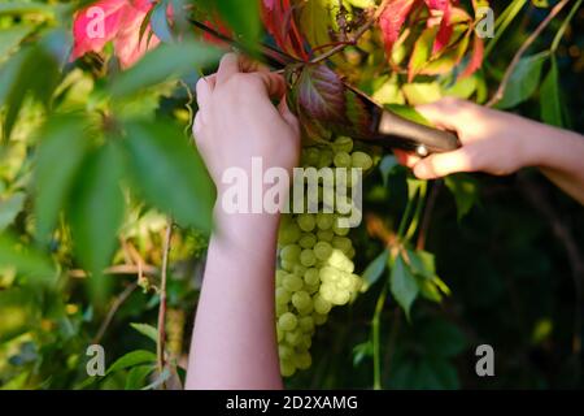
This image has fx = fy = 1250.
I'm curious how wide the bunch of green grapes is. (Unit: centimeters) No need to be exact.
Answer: 8
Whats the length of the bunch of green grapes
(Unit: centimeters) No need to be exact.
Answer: 21
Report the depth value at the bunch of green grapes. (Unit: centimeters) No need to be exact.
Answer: 109
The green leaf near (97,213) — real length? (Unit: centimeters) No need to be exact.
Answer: 9
